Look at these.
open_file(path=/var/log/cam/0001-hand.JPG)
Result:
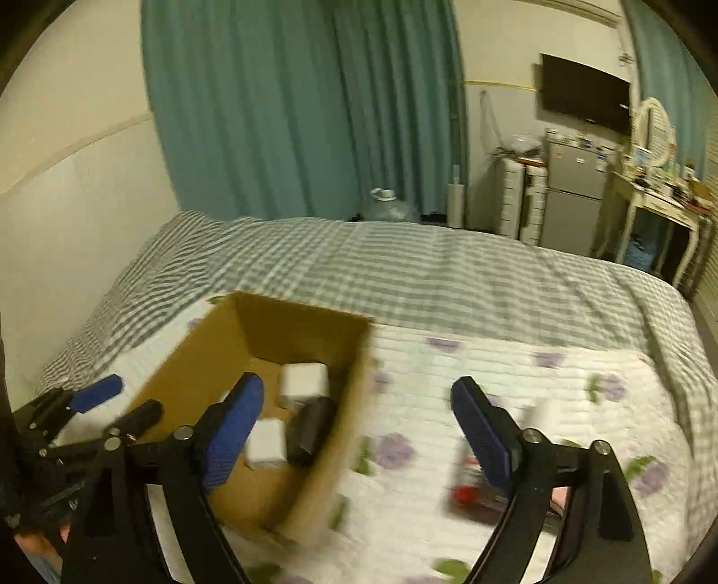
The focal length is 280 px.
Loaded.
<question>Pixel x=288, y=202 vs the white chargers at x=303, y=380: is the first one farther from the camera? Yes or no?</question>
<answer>yes</answer>
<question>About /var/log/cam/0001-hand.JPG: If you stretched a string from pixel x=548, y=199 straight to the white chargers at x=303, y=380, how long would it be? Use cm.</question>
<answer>172 cm</answer>
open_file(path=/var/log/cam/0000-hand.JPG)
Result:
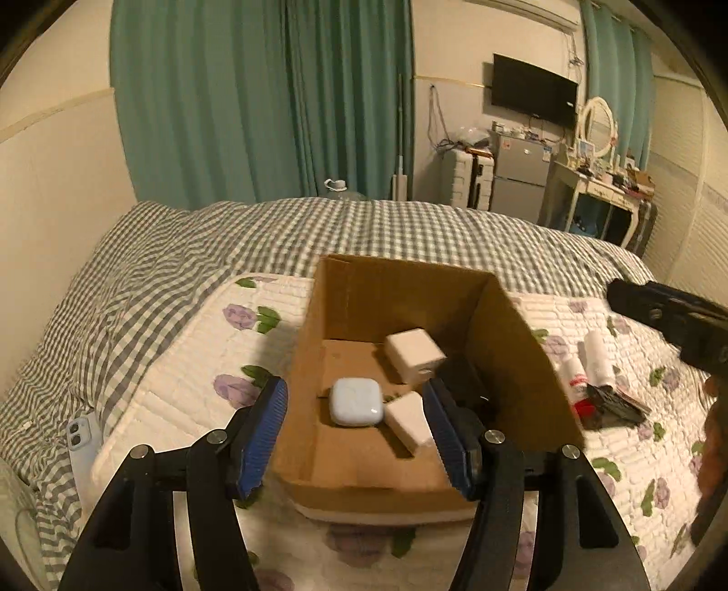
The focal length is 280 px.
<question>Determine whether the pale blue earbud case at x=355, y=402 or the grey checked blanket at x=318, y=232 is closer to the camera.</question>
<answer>the pale blue earbud case</answer>
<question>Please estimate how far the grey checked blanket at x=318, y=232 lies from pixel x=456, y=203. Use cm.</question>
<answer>149 cm</answer>
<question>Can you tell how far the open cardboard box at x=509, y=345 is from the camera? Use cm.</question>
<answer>23 cm</answer>
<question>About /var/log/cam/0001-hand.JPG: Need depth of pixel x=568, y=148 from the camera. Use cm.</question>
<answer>107 cm</answer>
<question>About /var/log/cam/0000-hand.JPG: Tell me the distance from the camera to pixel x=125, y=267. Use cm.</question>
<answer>42 cm</answer>
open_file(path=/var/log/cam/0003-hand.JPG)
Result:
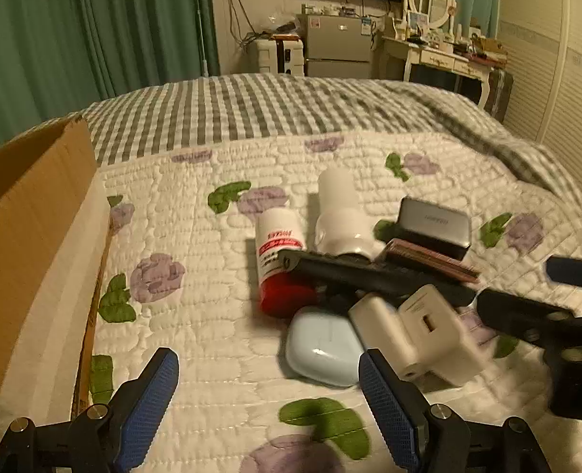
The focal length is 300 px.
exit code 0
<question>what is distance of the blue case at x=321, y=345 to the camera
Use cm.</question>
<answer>15 cm</answer>
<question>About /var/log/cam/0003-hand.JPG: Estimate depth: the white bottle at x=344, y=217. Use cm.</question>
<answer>21 cm</answer>
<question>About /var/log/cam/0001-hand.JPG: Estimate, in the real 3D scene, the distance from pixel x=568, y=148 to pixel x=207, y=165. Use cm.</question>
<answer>188 cm</answer>
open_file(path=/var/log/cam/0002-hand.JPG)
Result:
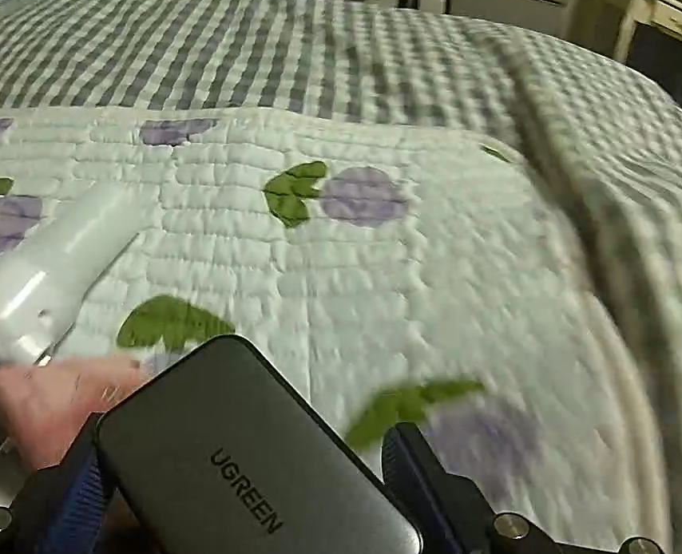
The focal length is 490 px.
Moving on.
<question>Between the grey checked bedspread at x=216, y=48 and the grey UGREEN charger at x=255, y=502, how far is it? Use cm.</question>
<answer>33 cm</answer>
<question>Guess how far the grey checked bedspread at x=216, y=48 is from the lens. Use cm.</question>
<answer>33 cm</answer>
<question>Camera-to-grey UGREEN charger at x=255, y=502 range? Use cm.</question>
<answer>8 cm</answer>
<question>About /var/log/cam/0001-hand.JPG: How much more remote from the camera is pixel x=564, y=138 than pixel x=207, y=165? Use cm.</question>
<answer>15 cm</answer>
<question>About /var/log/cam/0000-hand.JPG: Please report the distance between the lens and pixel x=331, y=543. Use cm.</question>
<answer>16 cm</answer>
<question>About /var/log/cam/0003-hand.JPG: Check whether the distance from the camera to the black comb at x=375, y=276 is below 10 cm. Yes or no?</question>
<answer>no</answer>
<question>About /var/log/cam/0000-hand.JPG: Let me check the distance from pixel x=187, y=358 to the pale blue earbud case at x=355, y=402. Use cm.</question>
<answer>17 cm</answer>
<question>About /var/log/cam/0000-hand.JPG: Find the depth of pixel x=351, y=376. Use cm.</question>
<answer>29 cm</answer>
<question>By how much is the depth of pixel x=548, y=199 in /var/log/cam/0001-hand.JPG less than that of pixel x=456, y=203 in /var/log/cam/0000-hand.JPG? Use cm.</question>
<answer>34 cm</answer>
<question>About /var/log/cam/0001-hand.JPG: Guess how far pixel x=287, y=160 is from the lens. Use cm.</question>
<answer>137 cm</answer>
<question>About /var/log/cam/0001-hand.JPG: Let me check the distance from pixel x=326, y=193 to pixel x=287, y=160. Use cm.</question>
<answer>45 cm</answer>
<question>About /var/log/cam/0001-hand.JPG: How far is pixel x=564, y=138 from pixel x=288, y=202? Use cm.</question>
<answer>174 cm</answer>
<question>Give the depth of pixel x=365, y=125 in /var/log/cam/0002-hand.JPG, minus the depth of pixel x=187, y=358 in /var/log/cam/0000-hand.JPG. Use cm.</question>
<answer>5 cm</answer>
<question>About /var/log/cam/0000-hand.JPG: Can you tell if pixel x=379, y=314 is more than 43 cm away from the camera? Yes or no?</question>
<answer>no</answer>
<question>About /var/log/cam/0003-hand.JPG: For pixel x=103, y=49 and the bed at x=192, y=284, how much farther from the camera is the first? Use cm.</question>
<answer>127 cm</answer>
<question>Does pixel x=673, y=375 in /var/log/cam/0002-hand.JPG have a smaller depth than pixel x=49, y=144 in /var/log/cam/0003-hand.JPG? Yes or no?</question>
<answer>yes</answer>
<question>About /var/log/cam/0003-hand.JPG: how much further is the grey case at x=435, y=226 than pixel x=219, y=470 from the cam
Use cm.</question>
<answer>13 cm</answer>
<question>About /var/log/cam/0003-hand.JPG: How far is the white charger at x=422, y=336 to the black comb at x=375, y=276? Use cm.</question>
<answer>4 cm</answer>
